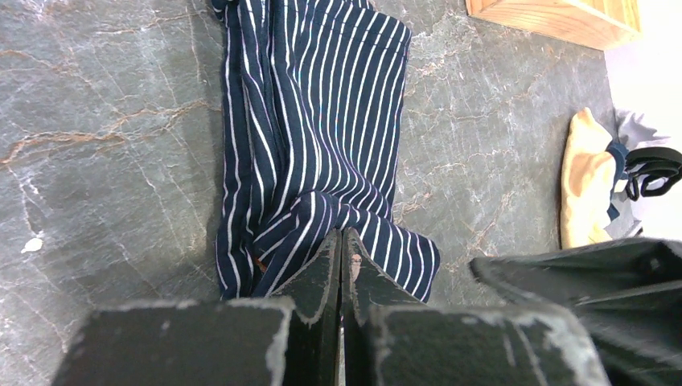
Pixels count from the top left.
**Question:** Relative to the gripper, is the striped cloth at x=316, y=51 on the left? Reply YES or NO.
**Answer:** YES

**Question:** Project the fingertip-to-striped cloth vector onto the approach axis: how long is it in inches?
**Answer:** 3.3 inches

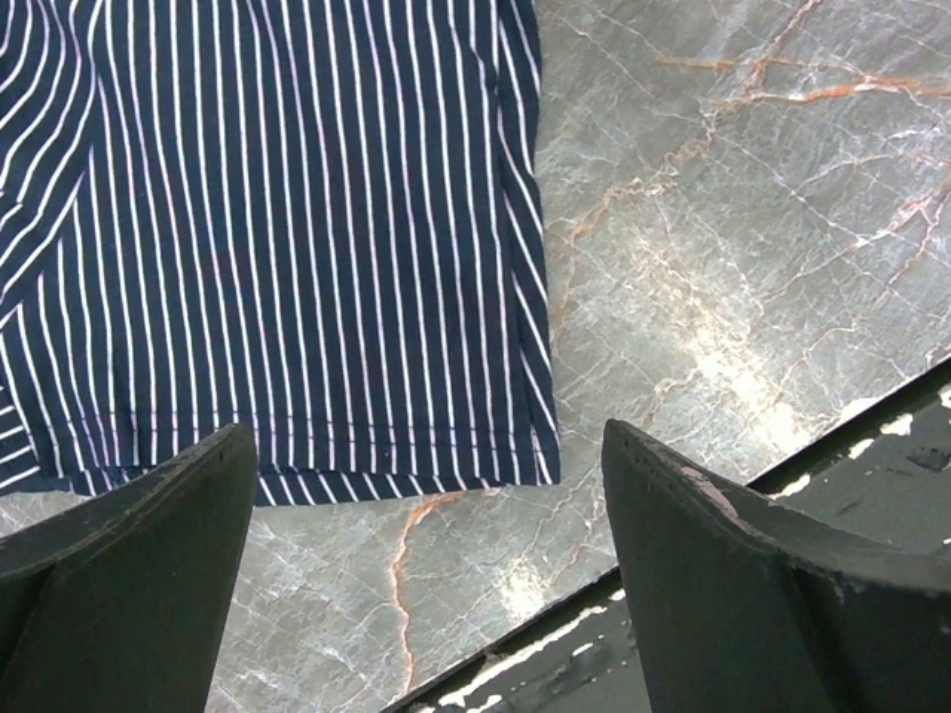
**Question:** Relative to the gripper, is the striped cloth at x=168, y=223 on the left? Reply YES or NO.
**Answer:** YES

**Question:** Project the fingertip-to-striped cloth vector onto the approach axis: how long is it in inches?
**Answer:** 3.2 inches

